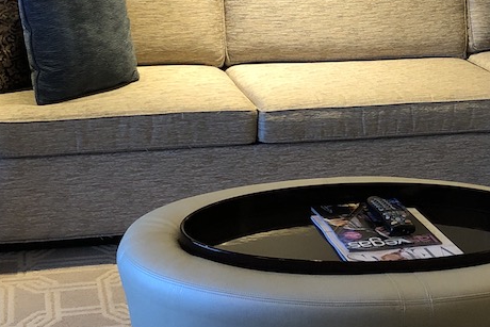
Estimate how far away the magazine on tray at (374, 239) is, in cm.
232.6
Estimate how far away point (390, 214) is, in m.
2.42
